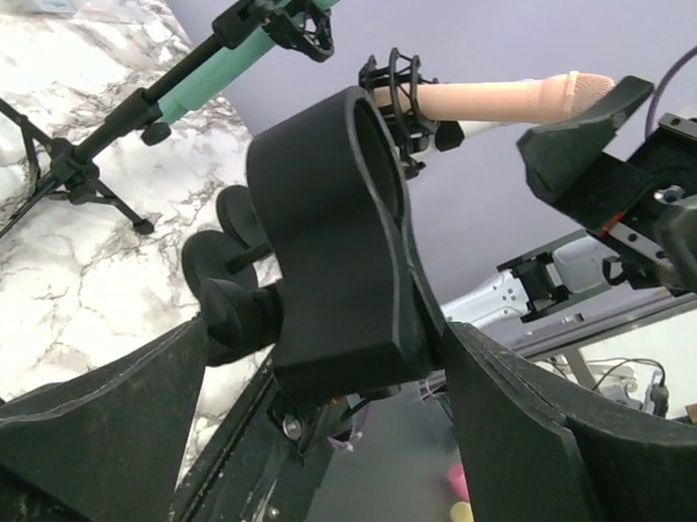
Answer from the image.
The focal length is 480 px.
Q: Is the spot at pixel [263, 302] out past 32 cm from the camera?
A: No.
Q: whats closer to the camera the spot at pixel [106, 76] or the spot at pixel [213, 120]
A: The spot at pixel [106, 76].
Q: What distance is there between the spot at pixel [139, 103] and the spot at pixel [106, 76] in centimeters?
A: 27.0 cm.
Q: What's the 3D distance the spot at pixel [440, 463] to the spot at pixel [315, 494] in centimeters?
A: 38.5 cm.
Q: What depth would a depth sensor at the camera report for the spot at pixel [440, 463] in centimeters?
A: 86.2 cm.
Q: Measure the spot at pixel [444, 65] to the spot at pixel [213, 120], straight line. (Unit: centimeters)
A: 35.3 cm.
